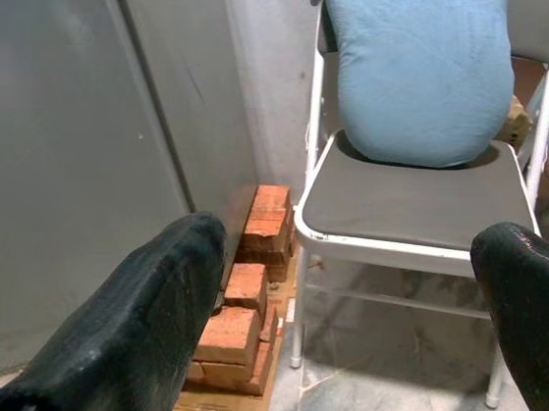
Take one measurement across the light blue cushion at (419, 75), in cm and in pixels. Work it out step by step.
Actual size ~ 29.9 cm
Endpoints: (339, 75), (513, 75)
Size in pixels = 513 - 339 = 174 px
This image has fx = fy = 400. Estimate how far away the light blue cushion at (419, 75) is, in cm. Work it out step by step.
Depth = focal length * actual size / size in pixels = 400 * 29.9 / 174 = 68.7 cm
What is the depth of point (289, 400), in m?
0.846
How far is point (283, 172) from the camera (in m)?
1.103
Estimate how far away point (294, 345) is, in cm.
88.1
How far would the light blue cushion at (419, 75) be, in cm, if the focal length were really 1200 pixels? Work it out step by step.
Depth = focal length * actual size / size in pixels = 1200 * 29.9 / 174 = 206.2 cm
